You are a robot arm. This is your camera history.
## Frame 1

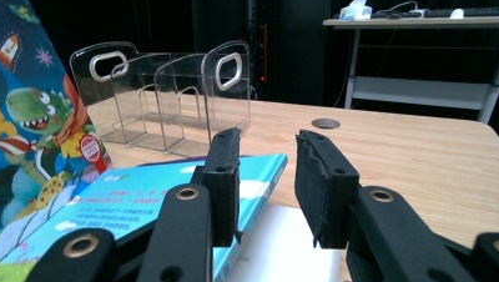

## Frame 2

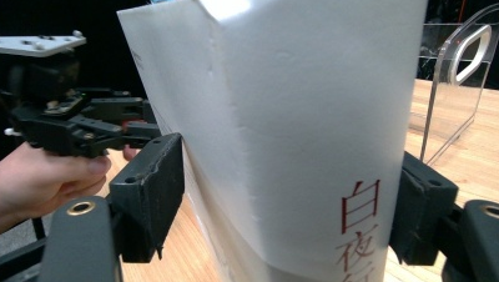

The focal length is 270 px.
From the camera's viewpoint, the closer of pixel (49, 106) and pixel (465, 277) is pixel (465, 277).
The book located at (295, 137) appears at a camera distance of 2.0 inches.
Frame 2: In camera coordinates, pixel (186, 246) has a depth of 10.6 inches.
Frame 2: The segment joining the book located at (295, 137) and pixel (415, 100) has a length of 18.3 inches.
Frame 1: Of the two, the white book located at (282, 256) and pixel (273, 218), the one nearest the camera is the white book located at (282, 256).
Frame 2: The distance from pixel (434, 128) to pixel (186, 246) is 10.4 inches.
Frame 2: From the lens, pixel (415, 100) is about 17.0 inches away.
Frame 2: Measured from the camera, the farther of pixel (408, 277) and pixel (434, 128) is pixel (434, 128).
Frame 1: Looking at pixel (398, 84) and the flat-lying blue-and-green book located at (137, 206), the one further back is pixel (398, 84).
